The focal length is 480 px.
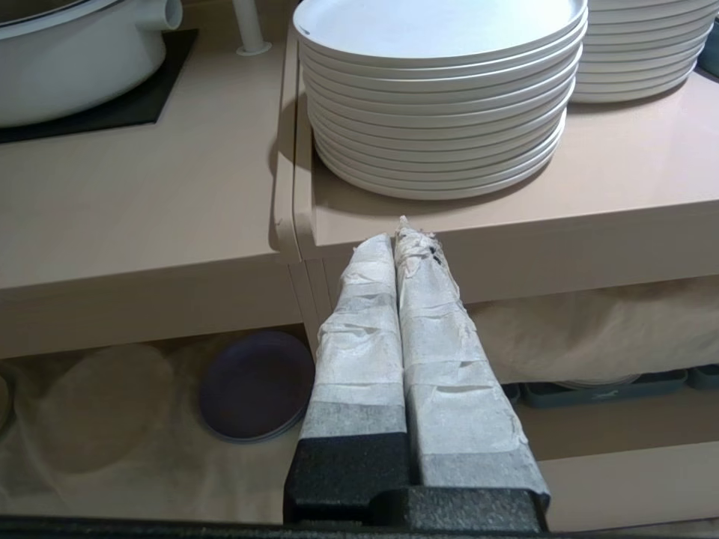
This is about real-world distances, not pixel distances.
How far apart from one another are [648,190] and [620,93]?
0.142 m

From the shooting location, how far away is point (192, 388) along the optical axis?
2.561ft

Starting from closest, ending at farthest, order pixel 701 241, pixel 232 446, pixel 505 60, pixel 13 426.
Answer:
pixel 505 60, pixel 701 241, pixel 232 446, pixel 13 426

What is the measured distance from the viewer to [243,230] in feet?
1.334

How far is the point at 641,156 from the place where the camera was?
1.412ft

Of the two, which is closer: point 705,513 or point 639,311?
point 639,311

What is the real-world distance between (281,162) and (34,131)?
0.377m

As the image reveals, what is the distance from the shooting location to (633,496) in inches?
32.97

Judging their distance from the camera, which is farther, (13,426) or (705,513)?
(705,513)

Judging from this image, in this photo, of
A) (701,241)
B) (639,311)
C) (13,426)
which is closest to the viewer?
(701,241)

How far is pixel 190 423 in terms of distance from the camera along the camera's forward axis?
0.741 m

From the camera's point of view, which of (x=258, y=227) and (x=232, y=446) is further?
(x=232, y=446)

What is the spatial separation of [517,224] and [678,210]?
134 mm

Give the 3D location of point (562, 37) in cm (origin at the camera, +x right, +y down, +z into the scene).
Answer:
(14.5, -16.6, 34.5)

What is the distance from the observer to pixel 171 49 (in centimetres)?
73.7

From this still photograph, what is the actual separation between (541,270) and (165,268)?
1.040 ft

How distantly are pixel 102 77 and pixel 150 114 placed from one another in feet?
0.287

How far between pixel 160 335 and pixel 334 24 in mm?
320

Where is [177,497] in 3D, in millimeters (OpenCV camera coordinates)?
(-273, 342, 714)

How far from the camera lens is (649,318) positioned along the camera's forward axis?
645mm

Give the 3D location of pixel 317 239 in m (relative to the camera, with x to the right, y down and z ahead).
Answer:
(-0.035, -0.024, 0.388)

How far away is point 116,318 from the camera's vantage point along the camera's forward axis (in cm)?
42.9

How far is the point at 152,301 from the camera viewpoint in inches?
16.35
